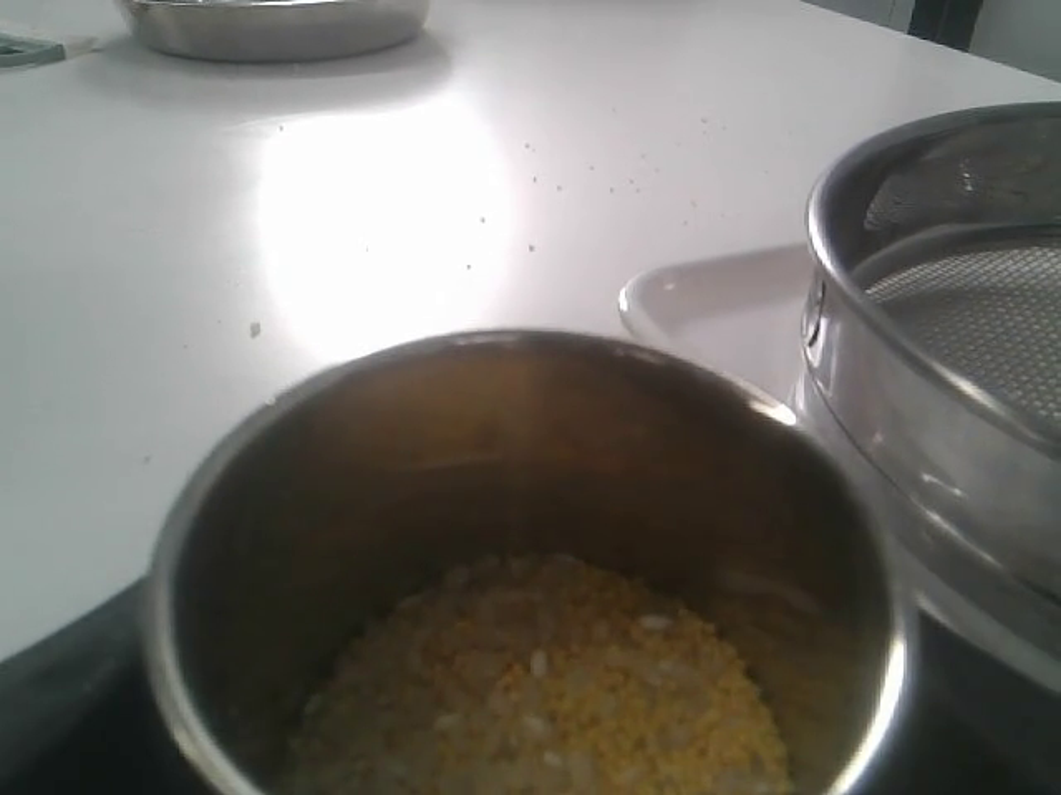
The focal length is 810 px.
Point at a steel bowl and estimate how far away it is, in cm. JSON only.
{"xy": [259, 32], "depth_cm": 54.5}
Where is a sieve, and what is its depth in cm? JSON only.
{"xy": [934, 310], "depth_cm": 24.8}
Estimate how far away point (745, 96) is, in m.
0.48
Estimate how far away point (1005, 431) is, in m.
0.14
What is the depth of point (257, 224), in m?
0.33
